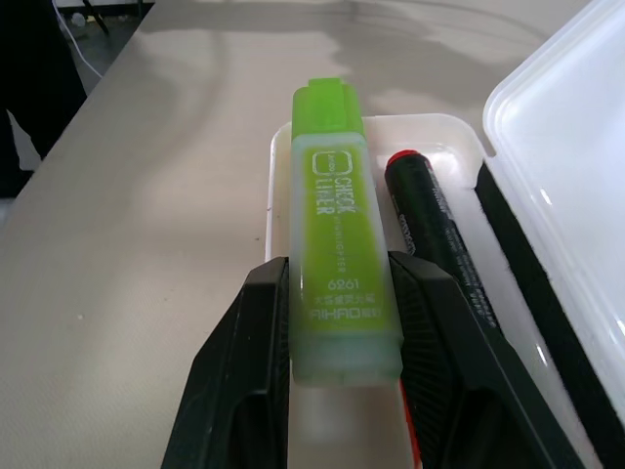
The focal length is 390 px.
> Quick check: width of the lime-green highlighter?
A: 2.3 centimetres B: 1.1 centimetres
A
> Along the viewing direction, how far away is the lime-green highlighter?
A: 16.7 centimetres B: 8.0 centimetres
B
